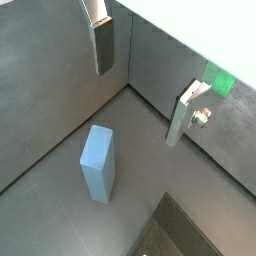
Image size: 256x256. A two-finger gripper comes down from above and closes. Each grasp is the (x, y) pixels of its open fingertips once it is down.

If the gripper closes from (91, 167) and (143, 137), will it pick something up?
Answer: No

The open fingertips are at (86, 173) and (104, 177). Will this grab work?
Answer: No

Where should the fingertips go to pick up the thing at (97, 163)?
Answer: [[77, 147], [124, 174]]

